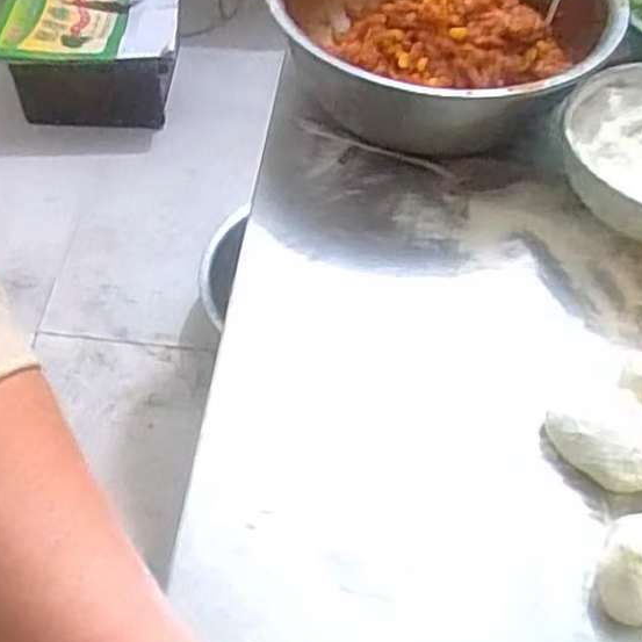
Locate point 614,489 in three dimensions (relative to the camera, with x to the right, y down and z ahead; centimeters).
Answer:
(15.2, 8.7, 45.8)

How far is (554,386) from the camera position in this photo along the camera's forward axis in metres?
0.492

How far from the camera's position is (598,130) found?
1.876ft

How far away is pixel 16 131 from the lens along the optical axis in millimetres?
1732

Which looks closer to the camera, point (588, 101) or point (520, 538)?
point (520, 538)

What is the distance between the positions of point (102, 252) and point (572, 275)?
1110 millimetres

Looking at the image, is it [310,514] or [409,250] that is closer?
[310,514]

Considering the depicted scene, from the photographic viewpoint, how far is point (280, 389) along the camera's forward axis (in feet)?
1.612

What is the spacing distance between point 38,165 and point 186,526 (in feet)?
4.457

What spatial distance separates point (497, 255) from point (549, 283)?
0.123 ft

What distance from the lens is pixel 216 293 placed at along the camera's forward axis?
1373 mm

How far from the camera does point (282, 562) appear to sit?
0.437 m

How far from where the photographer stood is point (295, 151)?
599mm

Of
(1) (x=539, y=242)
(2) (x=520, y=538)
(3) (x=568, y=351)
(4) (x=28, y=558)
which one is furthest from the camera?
(1) (x=539, y=242)

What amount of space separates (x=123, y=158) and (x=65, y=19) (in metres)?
0.298

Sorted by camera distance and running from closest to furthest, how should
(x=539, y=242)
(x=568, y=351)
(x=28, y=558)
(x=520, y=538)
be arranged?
1. (x=28, y=558)
2. (x=520, y=538)
3. (x=568, y=351)
4. (x=539, y=242)

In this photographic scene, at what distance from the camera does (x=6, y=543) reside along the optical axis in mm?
265

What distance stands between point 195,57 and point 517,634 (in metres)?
1.608

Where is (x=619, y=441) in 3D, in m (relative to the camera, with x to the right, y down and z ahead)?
(0.153, 0.062, 0.453)

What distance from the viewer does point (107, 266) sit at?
150.2 centimetres

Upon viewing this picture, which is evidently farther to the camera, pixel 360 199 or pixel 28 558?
pixel 360 199

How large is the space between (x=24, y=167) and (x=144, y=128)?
0.819ft

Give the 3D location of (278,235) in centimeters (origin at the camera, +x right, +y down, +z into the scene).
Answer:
(-2.8, -5.7, 56.9)
